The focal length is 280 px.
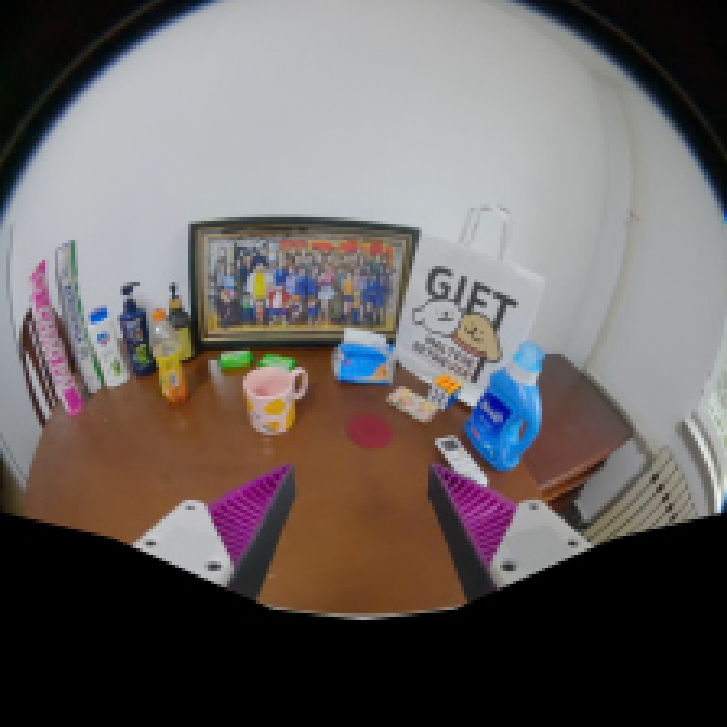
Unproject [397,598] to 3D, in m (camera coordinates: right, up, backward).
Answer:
(0.044, -0.322, -0.279)

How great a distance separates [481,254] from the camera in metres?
0.529

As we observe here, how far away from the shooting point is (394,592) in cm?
28.9

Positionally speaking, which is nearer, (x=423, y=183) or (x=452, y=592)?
(x=452, y=592)

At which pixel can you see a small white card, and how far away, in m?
[407, 397], 0.639 m

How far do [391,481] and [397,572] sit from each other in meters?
0.169

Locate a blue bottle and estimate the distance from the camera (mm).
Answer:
[504,410], 475 mm

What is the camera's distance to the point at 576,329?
1189 millimetres

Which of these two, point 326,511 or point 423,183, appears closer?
point 326,511

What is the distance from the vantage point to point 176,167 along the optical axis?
47.9 cm

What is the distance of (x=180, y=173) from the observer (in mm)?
495

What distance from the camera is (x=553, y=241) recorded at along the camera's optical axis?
0.878m

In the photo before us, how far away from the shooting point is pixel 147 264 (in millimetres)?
607

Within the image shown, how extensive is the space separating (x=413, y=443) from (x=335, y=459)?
162 mm

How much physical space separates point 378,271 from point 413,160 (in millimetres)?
353

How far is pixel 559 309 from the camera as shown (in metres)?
1.088

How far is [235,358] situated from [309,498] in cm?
41.4

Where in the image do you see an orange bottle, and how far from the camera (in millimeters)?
(173,345), 470 millimeters

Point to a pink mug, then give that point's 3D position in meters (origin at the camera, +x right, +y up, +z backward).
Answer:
(277,397), at (-0.151, -0.061, -0.471)

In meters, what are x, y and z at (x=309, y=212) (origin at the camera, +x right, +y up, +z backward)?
(-0.148, 0.399, -0.674)

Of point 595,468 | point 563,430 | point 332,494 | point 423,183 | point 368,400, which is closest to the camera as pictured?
point 332,494

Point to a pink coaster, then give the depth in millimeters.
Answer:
(371,426), 569 millimeters

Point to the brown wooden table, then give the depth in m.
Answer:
(326,472), 0.460 m
